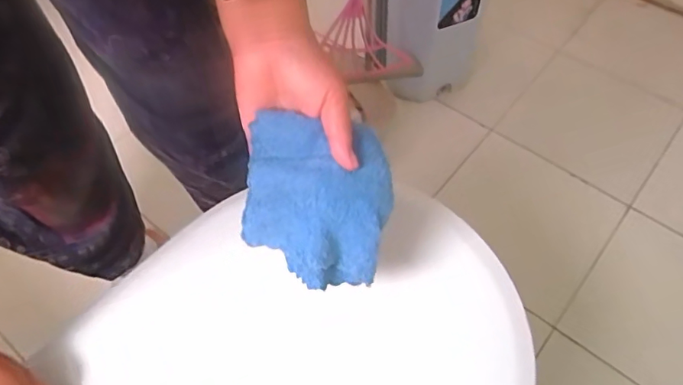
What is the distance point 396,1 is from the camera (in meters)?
0.968

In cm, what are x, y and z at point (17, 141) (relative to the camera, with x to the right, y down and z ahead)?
(-31.8, -5.0, 51.2)

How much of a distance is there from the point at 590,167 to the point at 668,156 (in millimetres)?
166

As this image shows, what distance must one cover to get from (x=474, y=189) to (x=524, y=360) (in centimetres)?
72.9

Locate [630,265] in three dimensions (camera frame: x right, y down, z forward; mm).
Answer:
(531, 133, 957)

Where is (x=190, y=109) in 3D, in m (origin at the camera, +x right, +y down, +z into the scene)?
(-0.171, -0.093, 0.590)

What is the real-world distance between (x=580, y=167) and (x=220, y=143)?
0.739 m

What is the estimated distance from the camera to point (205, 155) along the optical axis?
647 millimetres

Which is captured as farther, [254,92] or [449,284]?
[449,284]

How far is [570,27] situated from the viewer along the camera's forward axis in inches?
46.68

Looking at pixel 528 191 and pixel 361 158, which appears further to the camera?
pixel 528 191

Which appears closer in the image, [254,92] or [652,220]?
[254,92]

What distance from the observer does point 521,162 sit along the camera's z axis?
1.080m

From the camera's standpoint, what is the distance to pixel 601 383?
32.35 inches

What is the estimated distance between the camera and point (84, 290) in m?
1.031

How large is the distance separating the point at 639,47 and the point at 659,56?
49 millimetres

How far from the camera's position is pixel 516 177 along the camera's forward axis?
1.072 metres

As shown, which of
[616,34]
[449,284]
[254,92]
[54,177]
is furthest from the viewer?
[616,34]

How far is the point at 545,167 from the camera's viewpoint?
105.9cm

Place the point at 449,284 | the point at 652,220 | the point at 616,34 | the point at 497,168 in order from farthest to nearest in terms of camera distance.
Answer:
the point at 616,34, the point at 497,168, the point at 652,220, the point at 449,284

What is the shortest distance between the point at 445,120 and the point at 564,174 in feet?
0.926

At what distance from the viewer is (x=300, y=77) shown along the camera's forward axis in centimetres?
37.3

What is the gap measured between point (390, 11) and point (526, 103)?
0.365m
